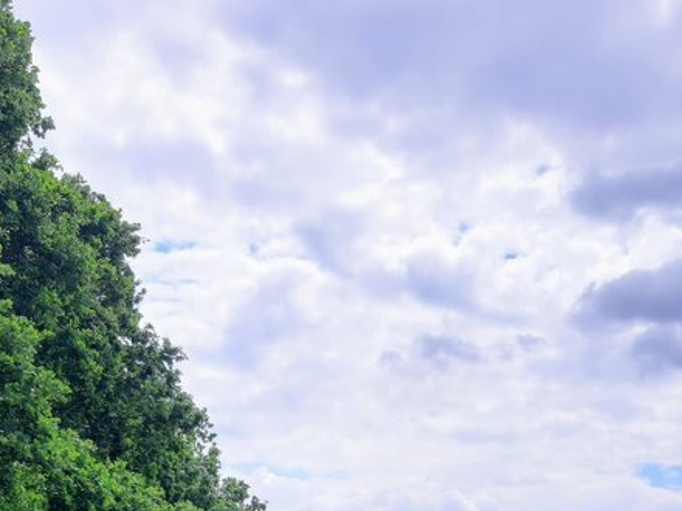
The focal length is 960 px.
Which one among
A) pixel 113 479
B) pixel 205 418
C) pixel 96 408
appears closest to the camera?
pixel 113 479

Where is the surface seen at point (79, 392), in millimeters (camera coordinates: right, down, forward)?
(-7827, 4107, 28866)

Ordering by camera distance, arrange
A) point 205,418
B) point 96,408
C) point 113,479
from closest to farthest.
point 113,479, point 96,408, point 205,418

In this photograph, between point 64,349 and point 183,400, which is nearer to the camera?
point 64,349

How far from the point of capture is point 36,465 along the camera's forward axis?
63.5 feet

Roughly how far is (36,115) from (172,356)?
1228 centimetres

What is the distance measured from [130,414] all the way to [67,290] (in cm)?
573

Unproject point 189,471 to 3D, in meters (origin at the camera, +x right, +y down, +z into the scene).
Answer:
(-5.96, 8.50, 37.85)

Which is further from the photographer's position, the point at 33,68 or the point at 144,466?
the point at 144,466

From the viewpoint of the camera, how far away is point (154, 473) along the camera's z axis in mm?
31484

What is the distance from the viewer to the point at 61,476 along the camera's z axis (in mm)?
20845

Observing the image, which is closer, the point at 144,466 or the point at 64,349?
the point at 64,349

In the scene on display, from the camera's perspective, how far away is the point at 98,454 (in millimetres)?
29538

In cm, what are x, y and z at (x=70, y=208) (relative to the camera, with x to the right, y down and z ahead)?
(-851, -148, 3041)

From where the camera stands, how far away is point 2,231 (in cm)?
2287

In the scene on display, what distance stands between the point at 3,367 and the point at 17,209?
7.28 meters

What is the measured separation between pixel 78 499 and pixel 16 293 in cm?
607

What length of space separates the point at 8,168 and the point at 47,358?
5279 mm

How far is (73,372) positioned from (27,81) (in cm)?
832

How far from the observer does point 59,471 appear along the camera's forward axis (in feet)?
68.3

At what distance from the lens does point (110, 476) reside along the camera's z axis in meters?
23.8

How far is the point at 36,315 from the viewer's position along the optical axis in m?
24.7

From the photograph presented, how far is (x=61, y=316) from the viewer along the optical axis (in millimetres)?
26916
